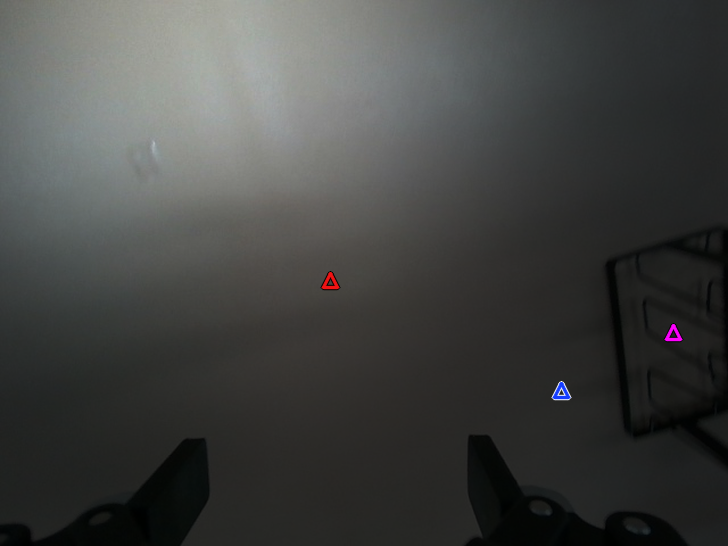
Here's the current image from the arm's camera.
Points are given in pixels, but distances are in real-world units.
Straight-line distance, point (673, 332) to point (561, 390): 13.9 cm.
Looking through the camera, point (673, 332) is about 48.3 cm away.
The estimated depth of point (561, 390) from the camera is 49.2 cm.
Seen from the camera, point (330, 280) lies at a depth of 43.2 cm.
